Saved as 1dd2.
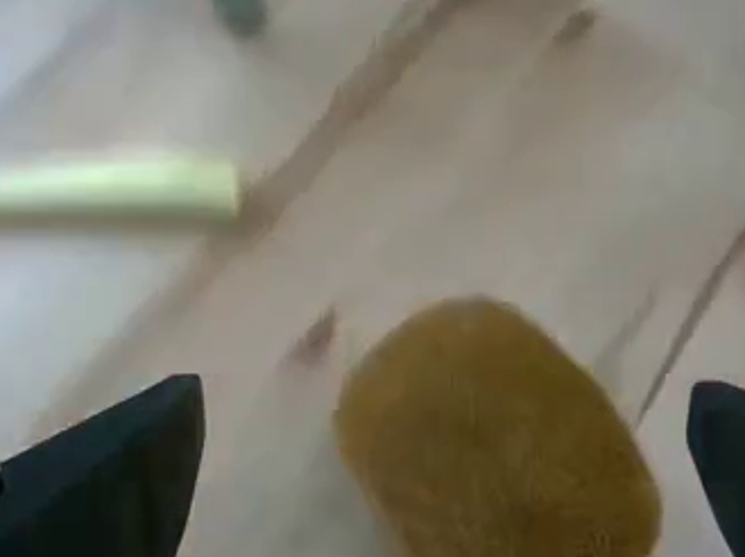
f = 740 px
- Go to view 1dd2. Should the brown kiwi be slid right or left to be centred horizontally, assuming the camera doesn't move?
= left
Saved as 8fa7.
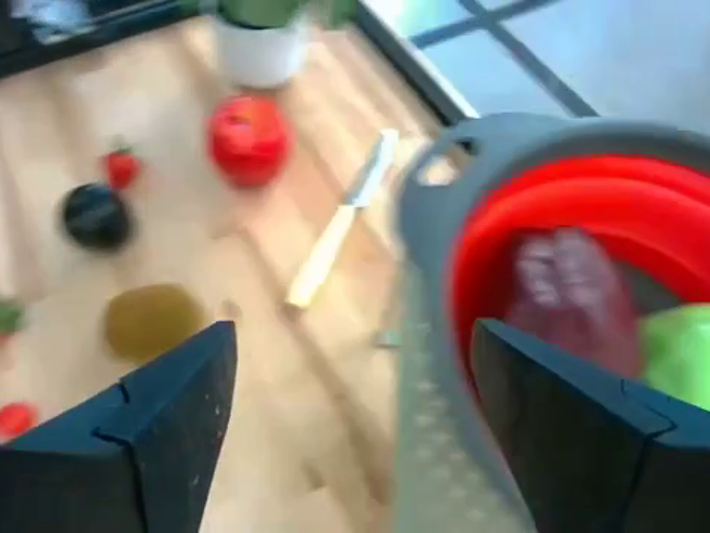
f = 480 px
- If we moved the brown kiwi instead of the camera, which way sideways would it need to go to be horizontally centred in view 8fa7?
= right
